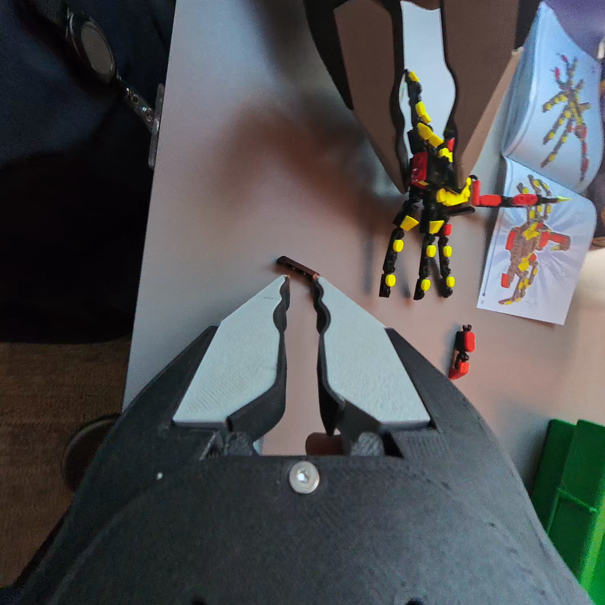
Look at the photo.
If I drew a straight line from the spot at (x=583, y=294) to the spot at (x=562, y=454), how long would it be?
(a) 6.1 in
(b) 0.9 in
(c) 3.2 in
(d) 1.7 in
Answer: (a)
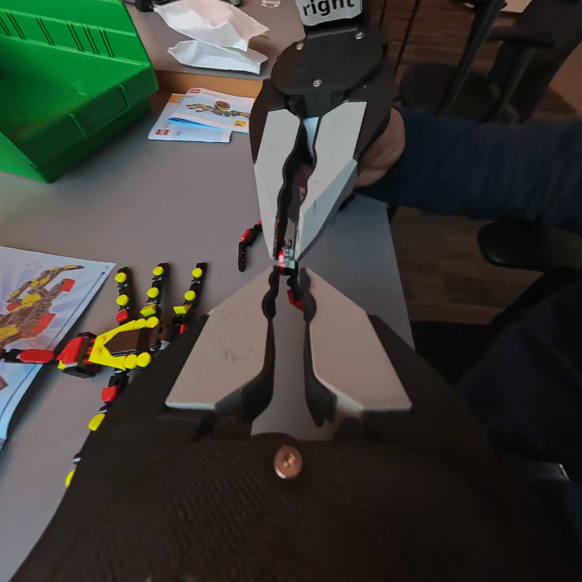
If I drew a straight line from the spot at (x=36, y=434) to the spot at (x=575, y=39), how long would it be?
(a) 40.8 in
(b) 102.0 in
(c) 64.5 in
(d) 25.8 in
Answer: (c)
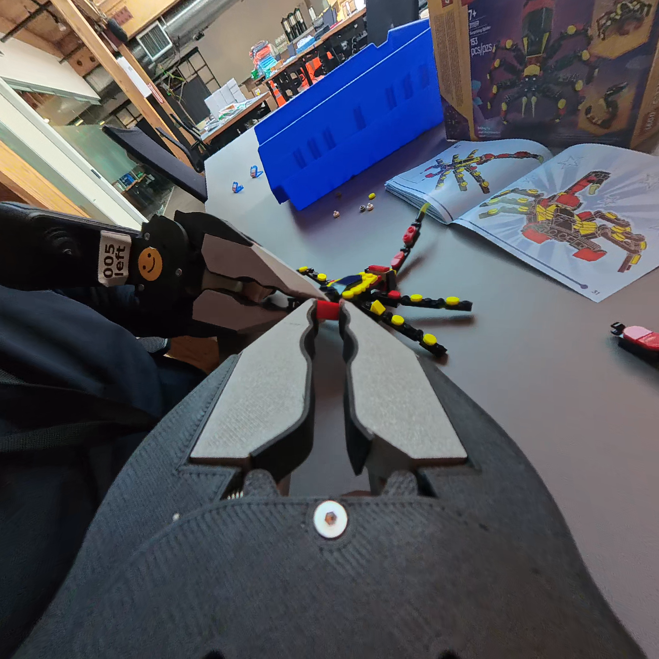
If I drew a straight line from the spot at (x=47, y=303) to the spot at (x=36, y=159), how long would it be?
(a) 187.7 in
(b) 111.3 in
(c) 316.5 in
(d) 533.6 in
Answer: (a)
